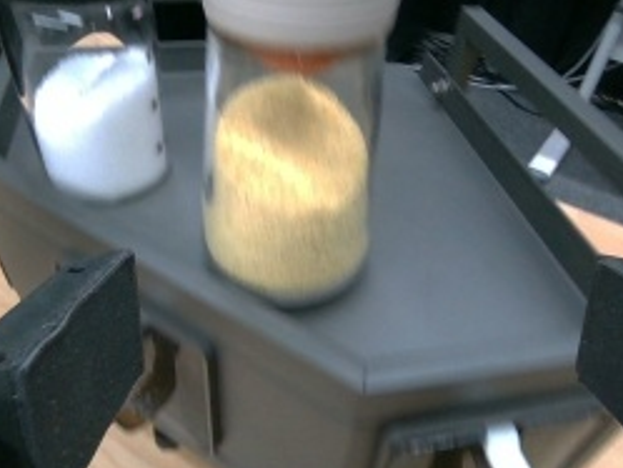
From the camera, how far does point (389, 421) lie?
0.15 metres

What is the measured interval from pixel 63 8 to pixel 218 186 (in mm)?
91

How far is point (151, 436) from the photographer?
0.808 feet

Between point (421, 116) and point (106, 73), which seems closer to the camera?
point (106, 73)

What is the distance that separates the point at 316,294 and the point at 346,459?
68mm

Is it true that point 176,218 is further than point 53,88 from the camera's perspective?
Yes

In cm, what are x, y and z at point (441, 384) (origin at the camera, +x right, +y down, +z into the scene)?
(3.5, 4.1, 14.8)

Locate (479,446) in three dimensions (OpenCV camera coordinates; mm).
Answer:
(50, 63, 161)

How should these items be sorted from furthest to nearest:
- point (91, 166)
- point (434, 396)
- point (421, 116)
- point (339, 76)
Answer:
point (421, 116), point (91, 166), point (339, 76), point (434, 396)

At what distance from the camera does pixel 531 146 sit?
82.93 inches

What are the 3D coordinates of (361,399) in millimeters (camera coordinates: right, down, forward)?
(13, 44, 143)

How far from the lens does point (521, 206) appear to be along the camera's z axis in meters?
0.28

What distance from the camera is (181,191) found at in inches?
10.59

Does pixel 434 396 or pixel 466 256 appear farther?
pixel 466 256

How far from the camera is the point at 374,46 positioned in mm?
173

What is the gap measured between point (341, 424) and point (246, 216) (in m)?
0.08

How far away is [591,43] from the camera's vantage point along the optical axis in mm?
2138

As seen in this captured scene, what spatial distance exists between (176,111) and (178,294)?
0.19 metres

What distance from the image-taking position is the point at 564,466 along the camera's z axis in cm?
20.5

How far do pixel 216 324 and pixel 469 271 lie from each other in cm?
13.2

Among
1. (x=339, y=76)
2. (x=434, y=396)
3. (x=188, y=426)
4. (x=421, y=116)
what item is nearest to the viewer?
(x=434, y=396)

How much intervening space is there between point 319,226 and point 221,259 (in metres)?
0.04

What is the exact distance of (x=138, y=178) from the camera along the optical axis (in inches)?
10.03
